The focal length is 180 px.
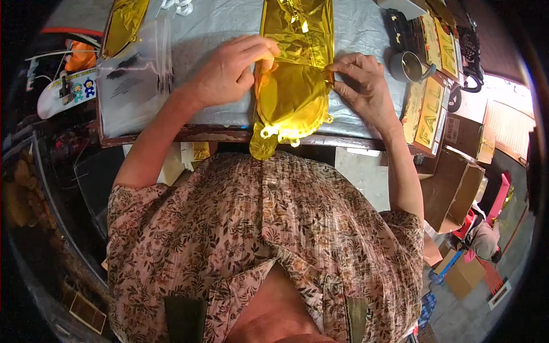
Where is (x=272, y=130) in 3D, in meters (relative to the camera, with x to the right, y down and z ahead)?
(0.002, -0.061, 0.263)

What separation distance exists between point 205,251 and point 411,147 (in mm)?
442

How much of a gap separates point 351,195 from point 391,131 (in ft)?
0.45

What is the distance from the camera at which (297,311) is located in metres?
0.14

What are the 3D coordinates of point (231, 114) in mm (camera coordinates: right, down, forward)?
(-69, -98, 291)

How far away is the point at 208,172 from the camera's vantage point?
33.2 centimetres

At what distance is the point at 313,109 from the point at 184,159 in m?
0.91

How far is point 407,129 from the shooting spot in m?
0.29

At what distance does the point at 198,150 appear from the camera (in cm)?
93.6

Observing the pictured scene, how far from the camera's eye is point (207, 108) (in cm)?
29.1

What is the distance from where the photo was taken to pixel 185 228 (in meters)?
0.20

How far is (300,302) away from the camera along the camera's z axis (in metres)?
0.14

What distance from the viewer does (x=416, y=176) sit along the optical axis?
0.826 feet

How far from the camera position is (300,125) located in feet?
0.89

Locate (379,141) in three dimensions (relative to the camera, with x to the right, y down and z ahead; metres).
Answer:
(0.219, -0.058, 0.303)
